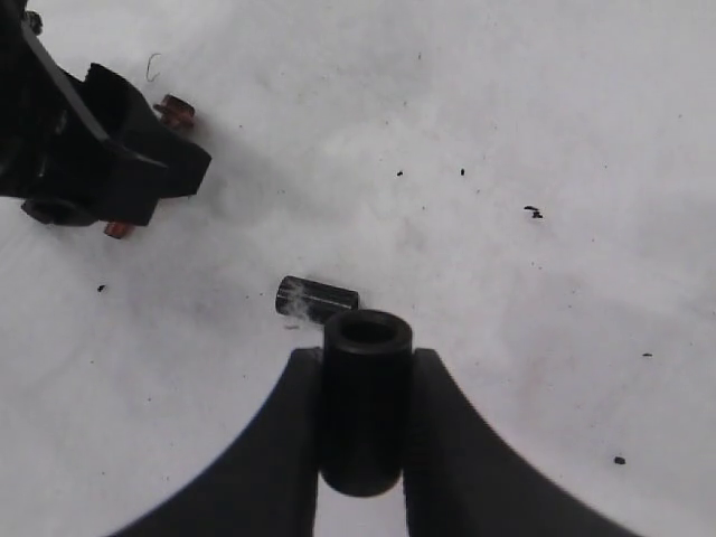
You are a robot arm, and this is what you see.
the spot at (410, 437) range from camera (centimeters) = 11.4
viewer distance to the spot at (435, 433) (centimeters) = 9.3
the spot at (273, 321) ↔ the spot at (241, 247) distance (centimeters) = 3.9
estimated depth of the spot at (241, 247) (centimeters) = 26.3
